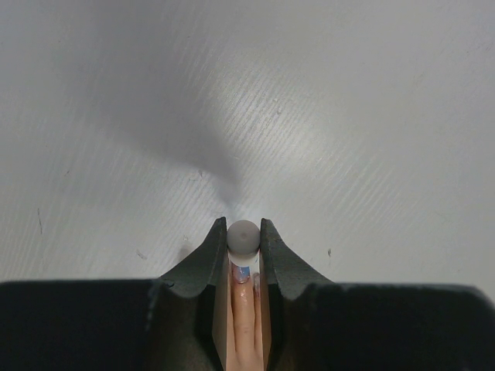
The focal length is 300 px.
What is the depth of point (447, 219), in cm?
22.7
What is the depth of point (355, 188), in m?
0.196
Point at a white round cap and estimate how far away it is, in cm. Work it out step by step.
Pixel: (243, 233)
Edges: (243, 220), (243, 254)
Size in the image = 254 - 220 = 34 px
Actual size ≈ 1.5 cm
Depth = focal length * actual size / size in the image = 300 * 1.5 / 34 = 13.2 cm
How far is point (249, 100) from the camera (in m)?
0.156
